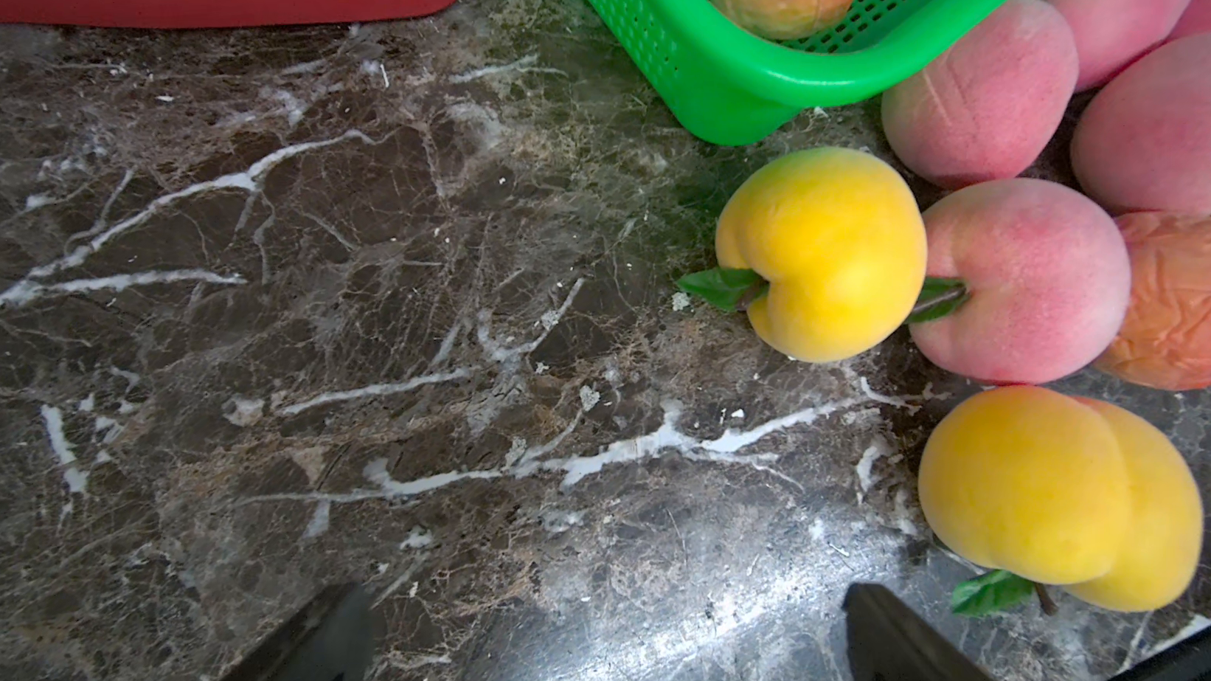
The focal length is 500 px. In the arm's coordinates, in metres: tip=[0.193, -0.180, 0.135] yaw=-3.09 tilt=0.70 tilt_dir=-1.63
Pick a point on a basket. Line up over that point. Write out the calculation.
Basket: at (782, 93)
Spot straight below the gripper: (576, 515)
Error right in the picture ~ 0.062 m
Error up in the picture ~ 0.134 m
Picture right, in the arm's axes = (cos(yaw), sin(yaw)) = (cos(-3.09), sin(-3.09)) = (-0.999, -0.052)
Picture up, in the arm's axes = (-sin(yaw), cos(yaw)) = (0.052, -0.999)
Move = error right * picture right + error up * picture up = 0.062 * (-0.999, -0.052) + 0.134 * (0.052, -0.999) = (-0.055, -0.137) m
Goal = tip + move = (0.193, -0.180) + (-0.055, -0.137) = (0.138, -0.317) m
Length of the move = sqrt((-0.055)**2 + (-0.137)**2) = 0.148 m
Lined up before moving (within 0.02 m)? 0.148 >= 0.02, so no
